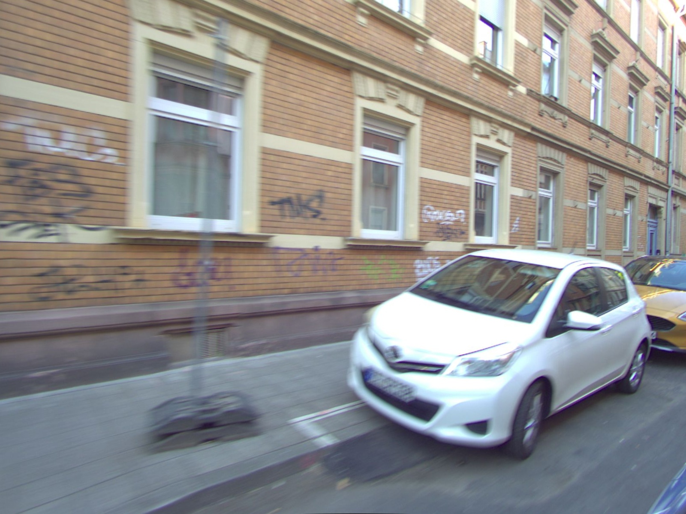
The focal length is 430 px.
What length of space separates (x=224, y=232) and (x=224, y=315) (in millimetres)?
973

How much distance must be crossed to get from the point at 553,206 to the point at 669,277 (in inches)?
175

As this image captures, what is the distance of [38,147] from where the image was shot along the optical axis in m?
4.10

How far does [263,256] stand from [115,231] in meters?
1.74

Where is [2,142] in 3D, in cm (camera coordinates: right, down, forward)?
(-307, -100, 394)

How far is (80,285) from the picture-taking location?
4322 mm

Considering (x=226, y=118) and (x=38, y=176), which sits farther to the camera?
(x=38, y=176)

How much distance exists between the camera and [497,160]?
30.6 feet

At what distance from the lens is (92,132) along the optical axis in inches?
172

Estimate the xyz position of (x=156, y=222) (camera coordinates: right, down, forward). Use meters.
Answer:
(-2.15, -0.39, 4.98)

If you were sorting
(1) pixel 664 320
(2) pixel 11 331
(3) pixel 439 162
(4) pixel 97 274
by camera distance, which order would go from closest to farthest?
(2) pixel 11 331 → (4) pixel 97 274 → (1) pixel 664 320 → (3) pixel 439 162

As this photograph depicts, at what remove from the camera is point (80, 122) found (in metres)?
4.32

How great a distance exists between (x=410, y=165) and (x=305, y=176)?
2272 mm

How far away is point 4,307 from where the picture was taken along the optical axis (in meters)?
4.00

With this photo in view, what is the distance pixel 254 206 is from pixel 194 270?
1.08 metres

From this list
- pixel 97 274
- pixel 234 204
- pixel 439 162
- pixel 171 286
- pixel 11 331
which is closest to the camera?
pixel 11 331

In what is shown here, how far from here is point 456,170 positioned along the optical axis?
8.14m

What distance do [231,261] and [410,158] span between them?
3.72m

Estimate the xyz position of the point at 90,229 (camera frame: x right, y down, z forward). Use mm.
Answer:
(-2570, -272, 4421)

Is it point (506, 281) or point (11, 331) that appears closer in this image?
point (11, 331)

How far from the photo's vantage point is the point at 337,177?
20.8 feet

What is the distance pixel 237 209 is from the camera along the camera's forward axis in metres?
5.64
